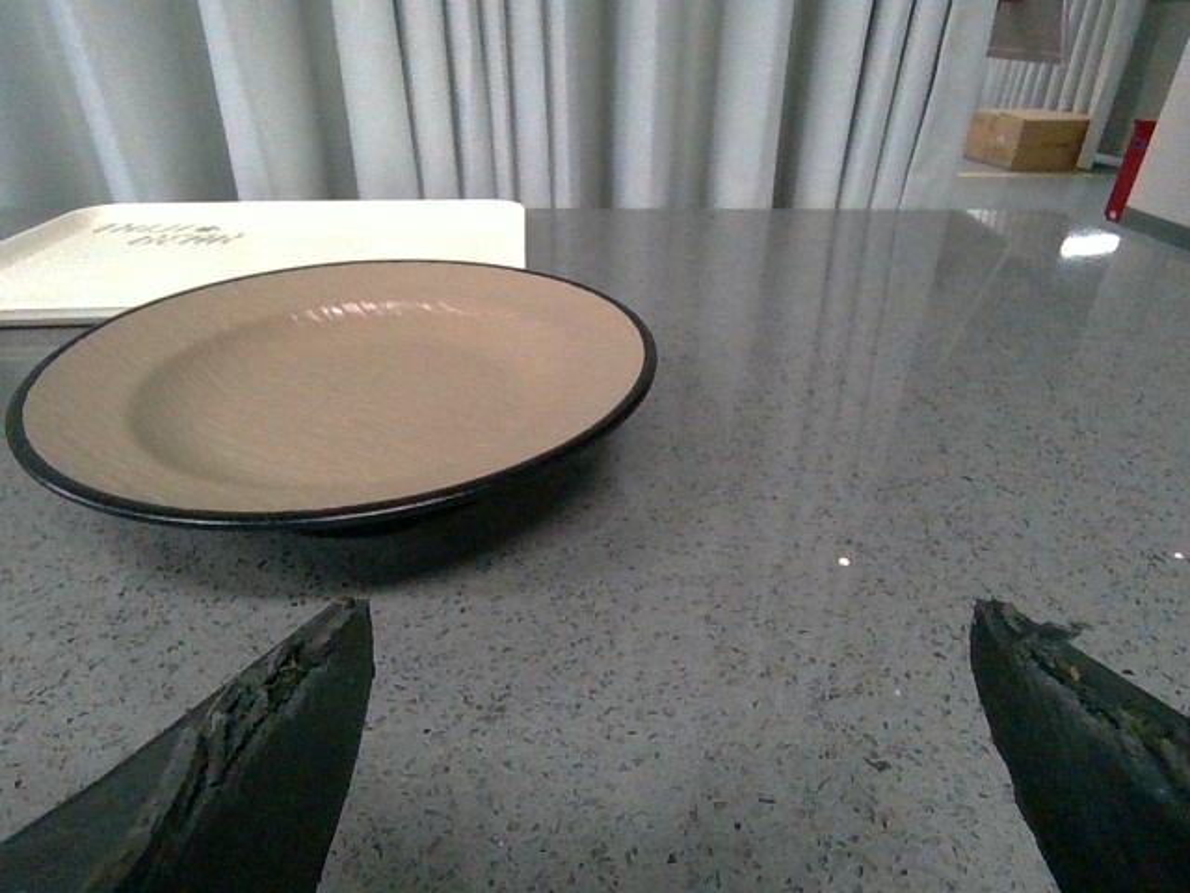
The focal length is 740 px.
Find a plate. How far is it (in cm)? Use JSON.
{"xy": [333, 380], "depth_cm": 32.0}
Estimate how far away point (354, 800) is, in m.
0.171
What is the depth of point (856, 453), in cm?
31.4
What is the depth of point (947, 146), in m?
0.697
